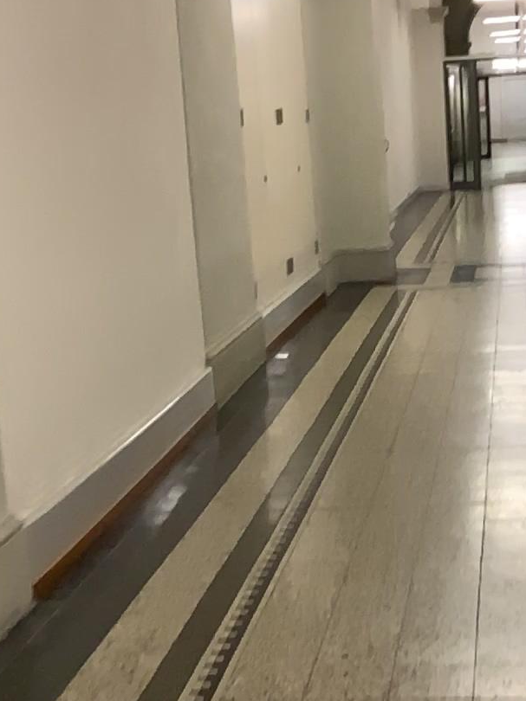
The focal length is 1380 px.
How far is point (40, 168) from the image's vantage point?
173 inches

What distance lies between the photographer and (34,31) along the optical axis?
438 cm

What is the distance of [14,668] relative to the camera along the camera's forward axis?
3527 mm

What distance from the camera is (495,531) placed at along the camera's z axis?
14.2ft

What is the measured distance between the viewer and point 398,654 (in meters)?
3.42

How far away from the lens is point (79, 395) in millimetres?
4747
